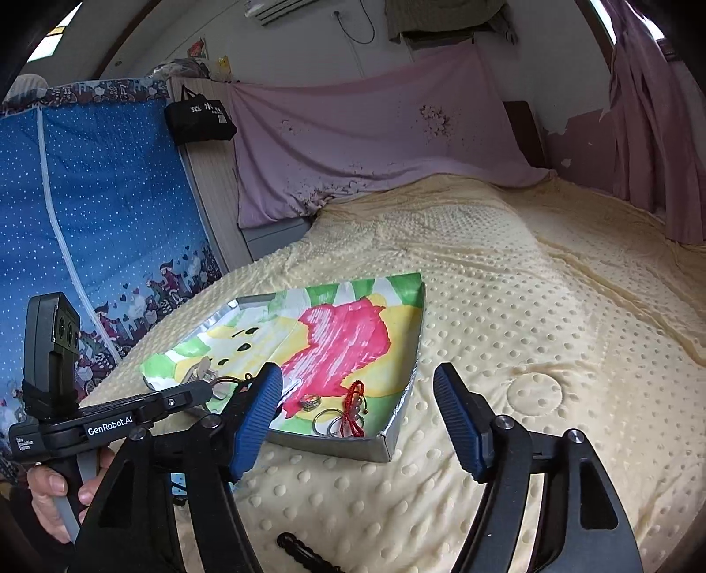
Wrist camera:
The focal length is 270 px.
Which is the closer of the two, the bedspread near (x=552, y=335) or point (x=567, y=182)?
The bedspread near (x=552, y=335) is closer to the camera.

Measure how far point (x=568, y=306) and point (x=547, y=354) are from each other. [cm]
10.3 cm or so.

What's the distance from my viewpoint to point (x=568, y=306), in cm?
Depth: 25.8 cm.

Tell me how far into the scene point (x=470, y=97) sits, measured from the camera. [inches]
46.6 in, roughly.

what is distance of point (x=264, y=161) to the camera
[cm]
Estimated at 144.5 cm.

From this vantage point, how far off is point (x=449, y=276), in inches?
That's 16.1 in.

